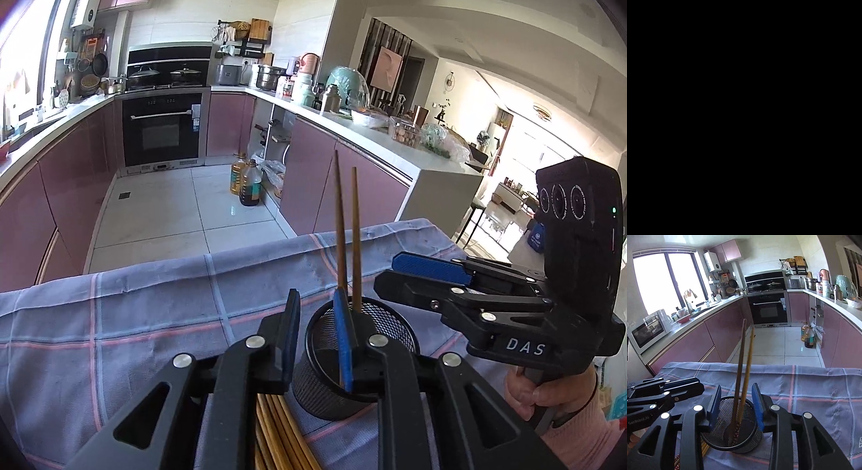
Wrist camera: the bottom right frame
I need to know if the oven near (769, 309) is closer than 4000 millimeters to the camera. (Y/N)
Y.
From the oven near (769, 309), how far is the spot at pixel (688, 283)?
1637 millimeters.
If you stretched a string from the spot at pixel (648, 384) straight to the spot at pixel (705, 320), how long would it be?
1075 millimeters.
Okay, the spot at pixel (705, 320) versus the spot at pixel (779, 410): which one's closer to the camera?
The spot at pixel (779, 410).
